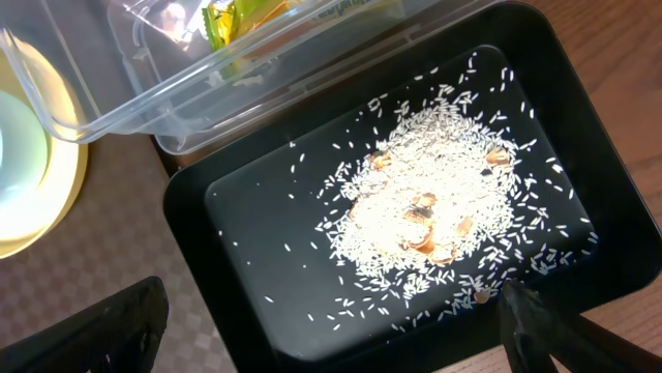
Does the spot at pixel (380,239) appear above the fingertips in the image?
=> Yep.
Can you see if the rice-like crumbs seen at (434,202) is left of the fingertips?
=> Nope.
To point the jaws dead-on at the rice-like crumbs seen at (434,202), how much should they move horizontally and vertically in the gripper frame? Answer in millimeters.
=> 76 mm to the right; 41 mm down.
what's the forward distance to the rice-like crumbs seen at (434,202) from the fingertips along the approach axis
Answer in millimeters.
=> 144 mm.
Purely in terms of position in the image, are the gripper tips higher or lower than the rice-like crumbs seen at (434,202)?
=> Lower.
